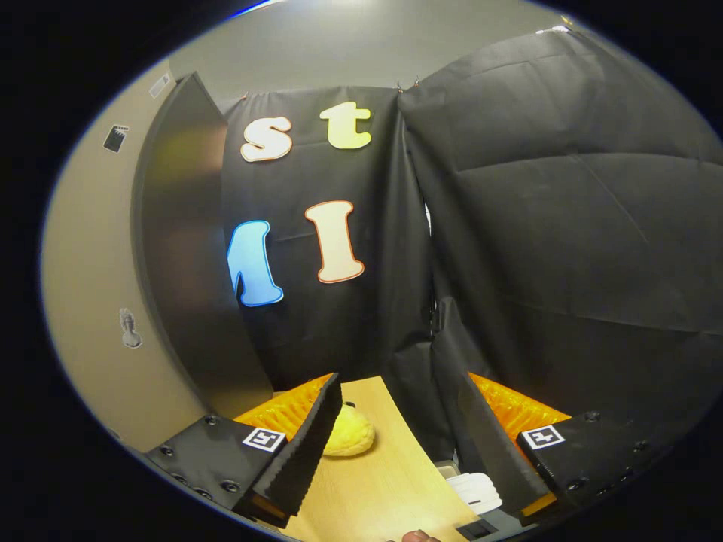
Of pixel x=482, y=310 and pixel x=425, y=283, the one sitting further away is pixel x=425, y=283.
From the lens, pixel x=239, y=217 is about 701 mm away.
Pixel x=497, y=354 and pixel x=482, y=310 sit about 161 mm from each other.
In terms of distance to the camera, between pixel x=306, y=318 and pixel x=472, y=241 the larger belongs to pixel x=306, y=318.
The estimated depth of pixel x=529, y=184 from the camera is 407 mm.
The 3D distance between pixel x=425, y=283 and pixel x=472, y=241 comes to 272 mm.
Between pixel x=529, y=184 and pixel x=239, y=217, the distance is 825 mm.
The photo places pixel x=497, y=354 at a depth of 575 mm.
